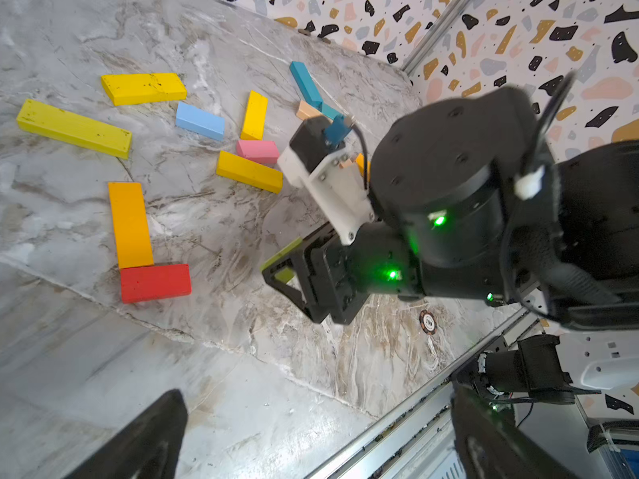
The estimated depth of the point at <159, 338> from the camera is 25.9cm.
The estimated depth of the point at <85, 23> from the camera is 34.9cm.
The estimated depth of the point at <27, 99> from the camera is 27.0cm.
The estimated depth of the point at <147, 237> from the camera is 27.6cm.
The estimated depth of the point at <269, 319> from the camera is 32.4cm.
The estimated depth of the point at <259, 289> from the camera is 33.2cm.
